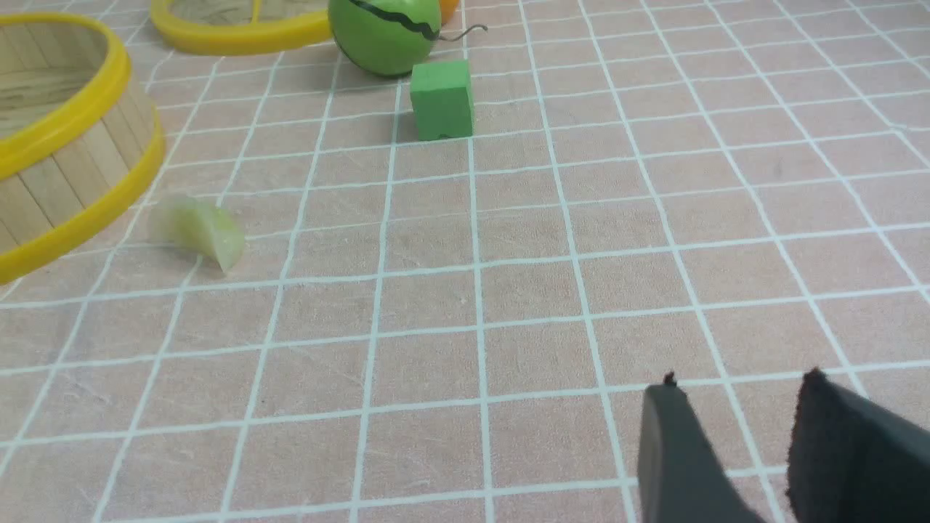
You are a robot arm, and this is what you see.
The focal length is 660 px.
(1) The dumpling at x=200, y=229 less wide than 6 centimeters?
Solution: Yes.
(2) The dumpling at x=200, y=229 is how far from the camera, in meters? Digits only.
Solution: 0.340
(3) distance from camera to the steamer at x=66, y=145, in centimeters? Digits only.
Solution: 34.5
